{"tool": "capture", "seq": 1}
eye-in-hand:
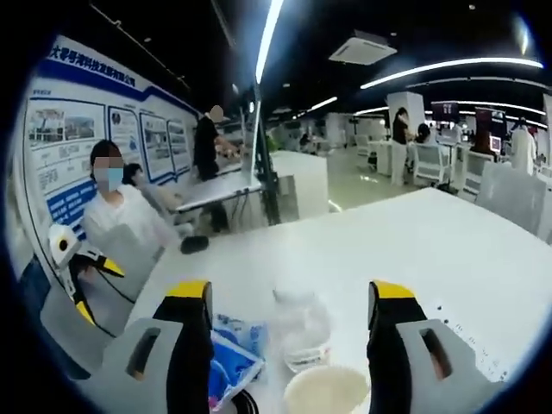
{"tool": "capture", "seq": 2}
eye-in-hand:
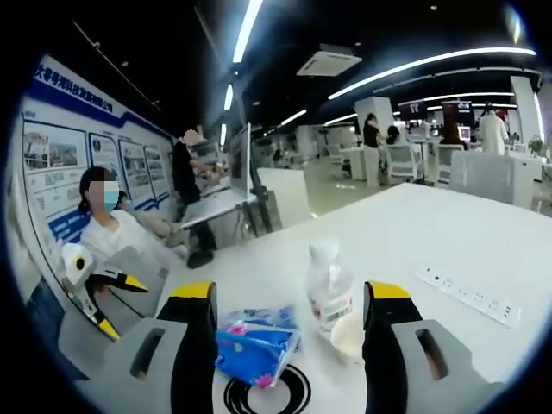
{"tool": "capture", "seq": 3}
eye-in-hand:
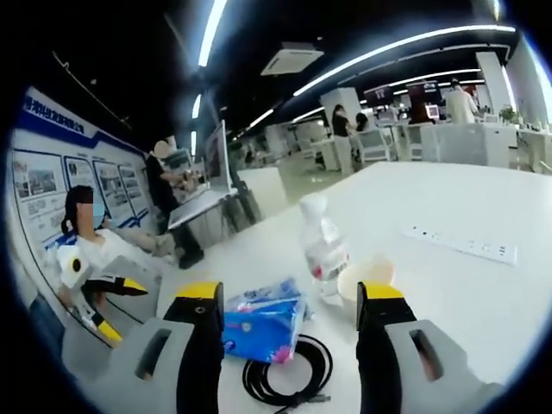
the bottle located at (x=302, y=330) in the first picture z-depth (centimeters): 12
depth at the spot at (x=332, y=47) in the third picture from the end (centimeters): 223
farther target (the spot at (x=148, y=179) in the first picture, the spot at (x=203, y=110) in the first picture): spot at (x=203, y=110) in the first picture
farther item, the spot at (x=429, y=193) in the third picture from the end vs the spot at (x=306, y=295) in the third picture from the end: spot at (x=429, y=193) in the third picture from the end
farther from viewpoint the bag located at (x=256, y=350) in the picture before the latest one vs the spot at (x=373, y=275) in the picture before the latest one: spot at (x=373, y=275) in the picture before the latest one
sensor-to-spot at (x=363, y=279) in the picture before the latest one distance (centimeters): 34
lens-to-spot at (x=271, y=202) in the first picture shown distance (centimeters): 72
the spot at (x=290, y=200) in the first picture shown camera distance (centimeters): 210
